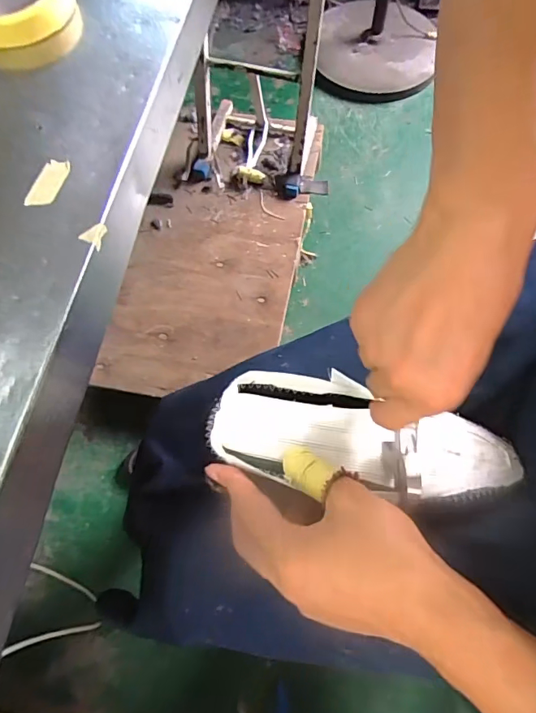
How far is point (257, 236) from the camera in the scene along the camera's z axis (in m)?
1.041

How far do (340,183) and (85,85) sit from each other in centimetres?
95.1

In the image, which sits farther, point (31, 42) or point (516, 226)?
point (31, 42)

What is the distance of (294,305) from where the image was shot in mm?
1094

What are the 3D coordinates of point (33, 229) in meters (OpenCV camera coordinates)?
(-0.172, -0.095, 0.337)

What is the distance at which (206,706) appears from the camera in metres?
0.883

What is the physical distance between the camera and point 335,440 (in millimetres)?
359

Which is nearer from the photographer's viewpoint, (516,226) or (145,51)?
(516,226)

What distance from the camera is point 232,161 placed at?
1.133 m

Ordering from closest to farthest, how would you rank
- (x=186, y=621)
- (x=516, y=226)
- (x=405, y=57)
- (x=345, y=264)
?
1. (x=516, y=226)
2. (x=186, y=621)
3. (x=345, y=264)
4. (x=405, y=57)

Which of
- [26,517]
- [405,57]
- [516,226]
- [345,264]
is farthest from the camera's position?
[405,57]

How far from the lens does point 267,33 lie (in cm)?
149.6

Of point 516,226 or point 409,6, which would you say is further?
point 409,6

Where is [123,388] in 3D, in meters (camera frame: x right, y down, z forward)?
(-0.293, 0.061, 0.944)

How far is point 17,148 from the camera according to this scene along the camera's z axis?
363 millimetres

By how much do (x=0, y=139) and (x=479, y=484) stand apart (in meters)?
0.469

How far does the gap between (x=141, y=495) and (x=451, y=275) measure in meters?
0.327

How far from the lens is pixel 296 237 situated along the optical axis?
3.368 feet

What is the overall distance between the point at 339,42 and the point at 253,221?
0.787m

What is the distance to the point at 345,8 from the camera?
1.449 metres

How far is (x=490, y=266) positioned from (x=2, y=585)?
33.6cm

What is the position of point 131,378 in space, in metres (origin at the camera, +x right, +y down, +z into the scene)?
(-0.275, 0.041, 0.944)

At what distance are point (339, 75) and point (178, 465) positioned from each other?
4.424ft
